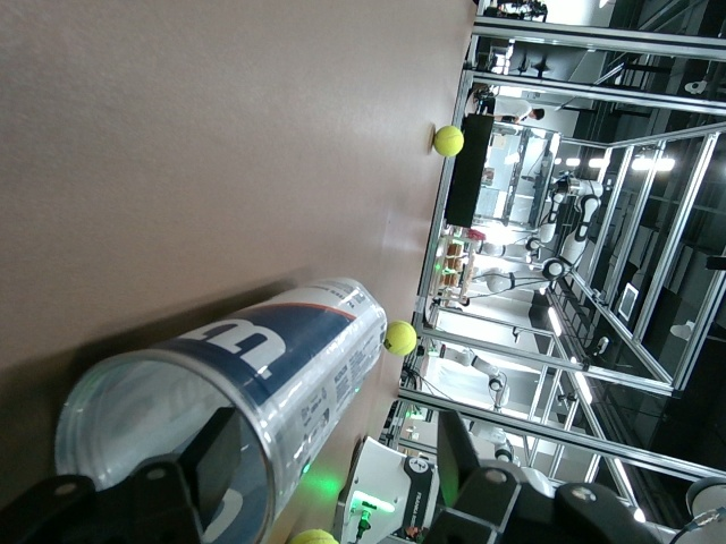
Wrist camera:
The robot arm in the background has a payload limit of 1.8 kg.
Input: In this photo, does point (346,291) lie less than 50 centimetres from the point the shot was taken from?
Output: yep
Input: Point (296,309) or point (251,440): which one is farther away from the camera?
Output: point (296,309)
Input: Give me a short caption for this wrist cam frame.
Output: Gripper at a clear canister in a robot lab
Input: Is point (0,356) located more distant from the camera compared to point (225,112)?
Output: nope
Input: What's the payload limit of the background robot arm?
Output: The background robot arm's payload limit is 1.8 kg.
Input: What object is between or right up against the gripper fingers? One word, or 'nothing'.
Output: Canister
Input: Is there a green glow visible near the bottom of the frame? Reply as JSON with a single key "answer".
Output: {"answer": "yes"}
